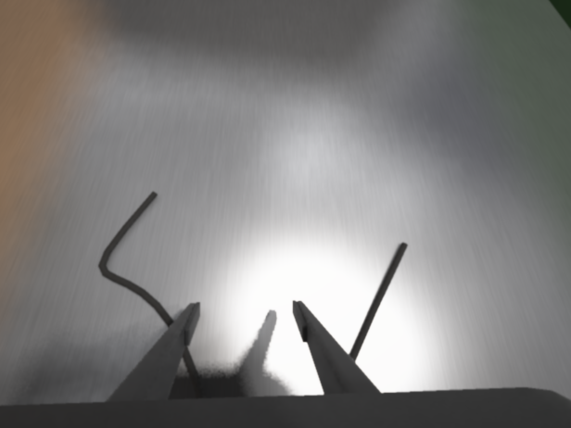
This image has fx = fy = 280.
From the jaws, how far left or right is pixel [486, 59]?
right by 28.8 cm
What's the camera's distance to pixel [486, 59]?
33.8 cm
